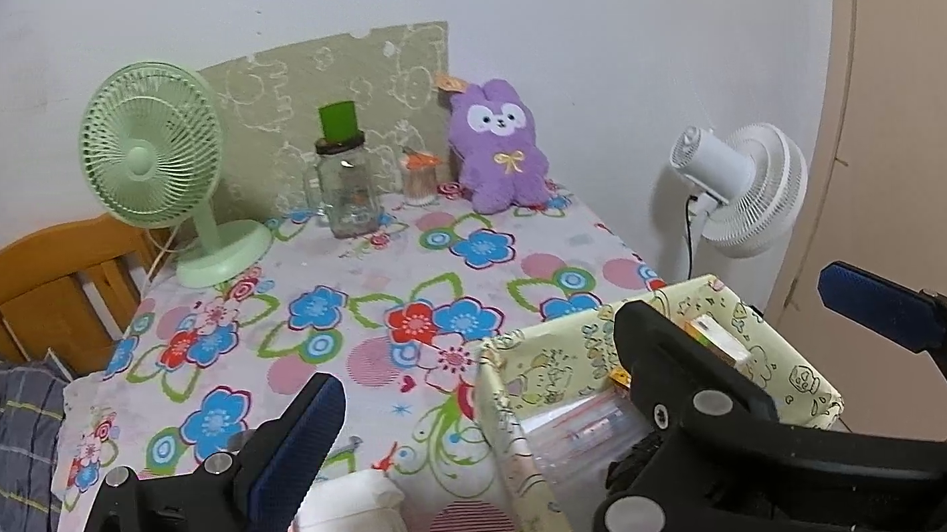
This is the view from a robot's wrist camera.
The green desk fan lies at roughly 35.2 cm from the camera.
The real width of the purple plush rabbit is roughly 11.9 cm.
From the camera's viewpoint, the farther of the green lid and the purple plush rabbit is the purple plush rabbit.
